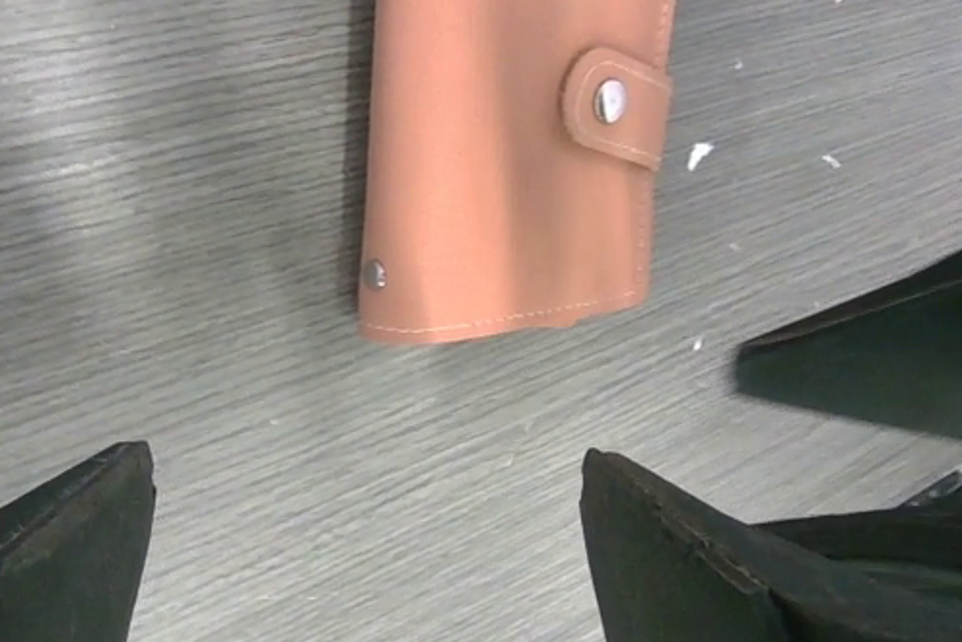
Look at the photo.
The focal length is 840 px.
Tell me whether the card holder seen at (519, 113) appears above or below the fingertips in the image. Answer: In the image, the card holder seen at (519, 113) is above the fingertips.
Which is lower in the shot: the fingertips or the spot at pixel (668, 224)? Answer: In the shot, the fingertips appear lower than the spot at pixel (668, 224).
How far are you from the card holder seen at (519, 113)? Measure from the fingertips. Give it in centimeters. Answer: 8.6 centimeters from the fingertips.
